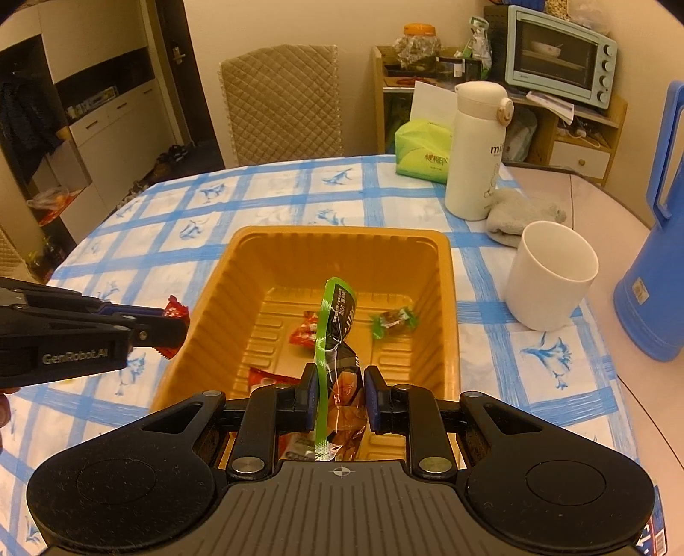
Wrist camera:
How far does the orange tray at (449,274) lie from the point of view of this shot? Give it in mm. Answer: Approximately 258mm
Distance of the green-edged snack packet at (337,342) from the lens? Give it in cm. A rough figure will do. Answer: Approximately 14cm
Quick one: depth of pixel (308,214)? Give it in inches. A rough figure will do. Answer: Approximately 18in
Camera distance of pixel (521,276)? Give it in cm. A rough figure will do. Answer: Approximately 26cm
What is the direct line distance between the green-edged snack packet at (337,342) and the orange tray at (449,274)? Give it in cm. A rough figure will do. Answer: Approximately 15cm
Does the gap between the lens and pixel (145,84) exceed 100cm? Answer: Yes
